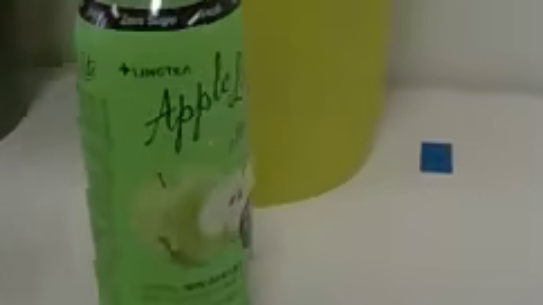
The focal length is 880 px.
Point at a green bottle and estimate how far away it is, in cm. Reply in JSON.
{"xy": [162, 119], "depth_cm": 29.4}
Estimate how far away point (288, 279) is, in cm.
43.3
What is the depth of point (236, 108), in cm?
30.6
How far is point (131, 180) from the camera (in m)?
0.307
